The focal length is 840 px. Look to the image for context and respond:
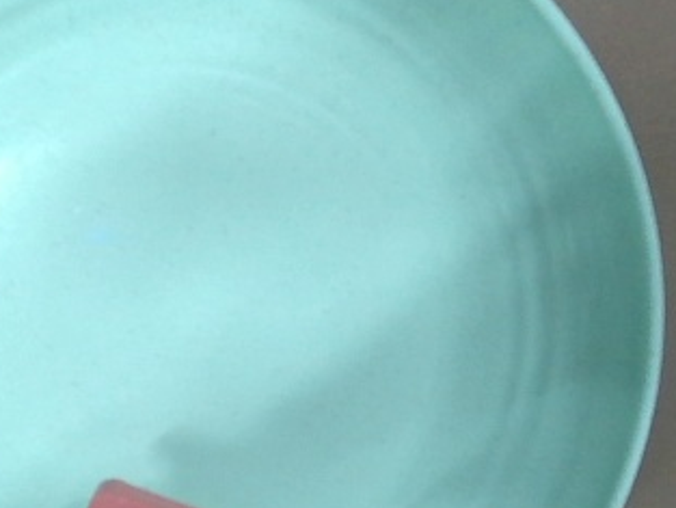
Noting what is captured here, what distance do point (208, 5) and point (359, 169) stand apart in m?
0.048

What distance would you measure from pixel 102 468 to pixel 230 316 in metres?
0.044

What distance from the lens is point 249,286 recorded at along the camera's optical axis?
187 millimetres

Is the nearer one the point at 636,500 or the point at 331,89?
the point at 331,89

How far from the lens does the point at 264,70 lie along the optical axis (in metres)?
0.182

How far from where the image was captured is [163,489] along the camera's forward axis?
0.184 metres

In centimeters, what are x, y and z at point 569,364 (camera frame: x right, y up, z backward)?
(5.2, -2.5, -19.8)

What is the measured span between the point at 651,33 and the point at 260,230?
10.6 centimetres

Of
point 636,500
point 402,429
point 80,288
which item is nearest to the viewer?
point 80,288

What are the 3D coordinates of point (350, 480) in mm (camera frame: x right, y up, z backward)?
(3, -53, -196)

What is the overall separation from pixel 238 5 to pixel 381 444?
0.104m

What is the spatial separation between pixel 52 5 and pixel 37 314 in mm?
65

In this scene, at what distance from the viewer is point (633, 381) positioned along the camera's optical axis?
191 mm

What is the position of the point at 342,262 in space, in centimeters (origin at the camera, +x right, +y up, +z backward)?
(0.0, -0.2, -19.2)

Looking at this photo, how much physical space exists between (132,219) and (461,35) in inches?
3.13

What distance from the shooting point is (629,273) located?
0.189 metres

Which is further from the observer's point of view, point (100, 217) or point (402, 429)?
point (402, 429)

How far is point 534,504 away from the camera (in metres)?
0.199

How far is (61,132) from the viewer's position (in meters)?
0.172

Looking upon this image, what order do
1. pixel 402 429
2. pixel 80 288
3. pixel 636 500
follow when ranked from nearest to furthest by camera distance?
pixel 80 288
pixel 402 429
pixel 636 500

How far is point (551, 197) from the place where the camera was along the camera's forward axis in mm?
193

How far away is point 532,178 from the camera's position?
0.193 meters

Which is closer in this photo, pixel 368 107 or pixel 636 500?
pixel 368 107
